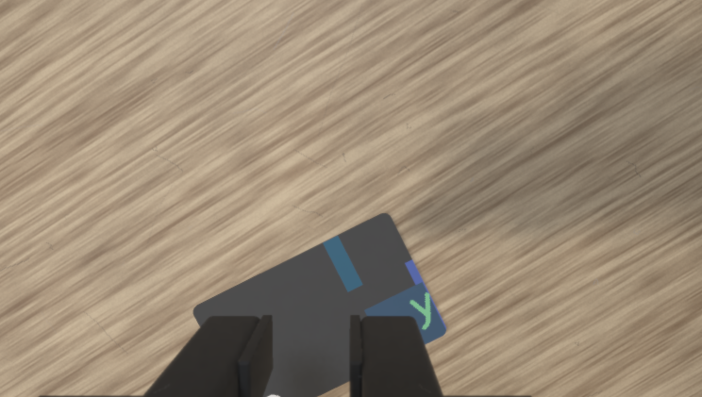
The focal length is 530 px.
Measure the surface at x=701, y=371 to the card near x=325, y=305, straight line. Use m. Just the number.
0.150
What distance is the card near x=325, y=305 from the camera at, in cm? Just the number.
20.8
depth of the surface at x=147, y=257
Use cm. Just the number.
20.8
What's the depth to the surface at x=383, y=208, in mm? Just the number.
205
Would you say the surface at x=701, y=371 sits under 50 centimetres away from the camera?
yes
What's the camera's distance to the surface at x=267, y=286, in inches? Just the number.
8.2
